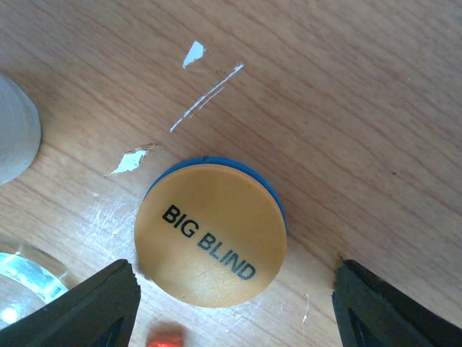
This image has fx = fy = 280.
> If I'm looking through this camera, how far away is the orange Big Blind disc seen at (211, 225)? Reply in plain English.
About 8.8 cm from the camera.
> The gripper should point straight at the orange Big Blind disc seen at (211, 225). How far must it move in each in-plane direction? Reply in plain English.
Needs 0.7 cm left and 1.9 cm up to point at the orange Big Blind disc seen at (211, 225).
